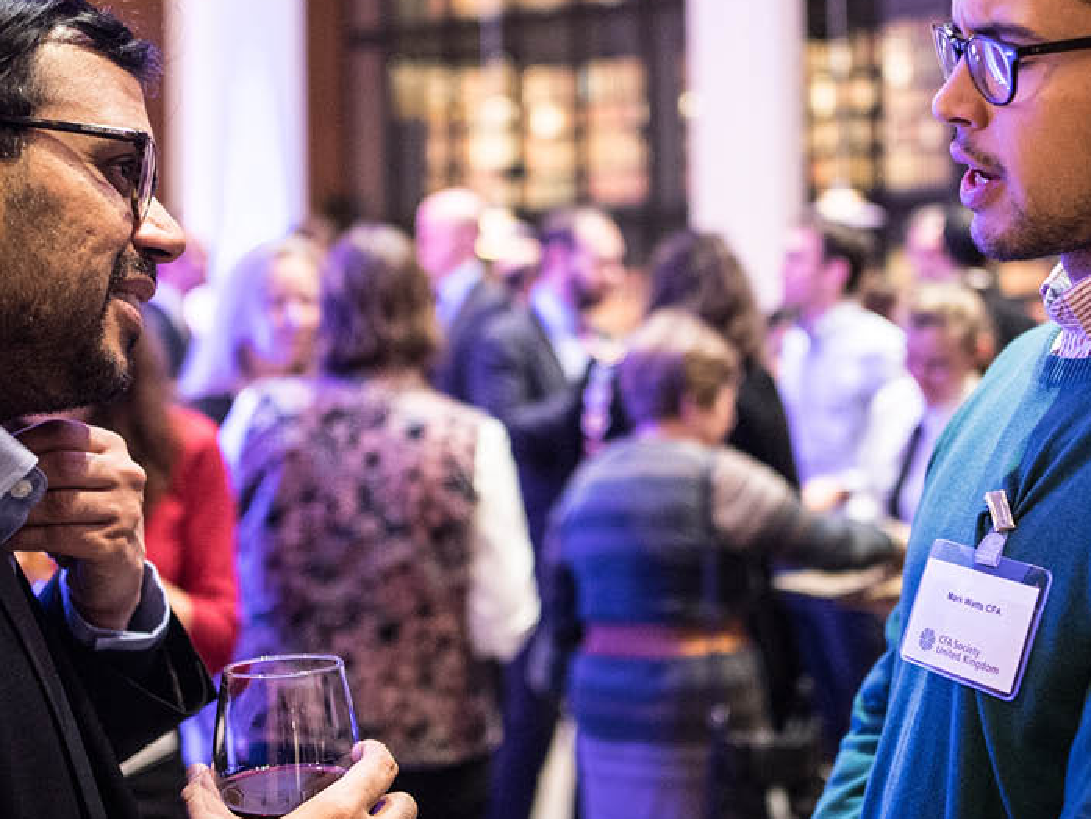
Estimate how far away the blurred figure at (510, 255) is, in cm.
602.0
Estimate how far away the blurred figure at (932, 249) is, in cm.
485.9
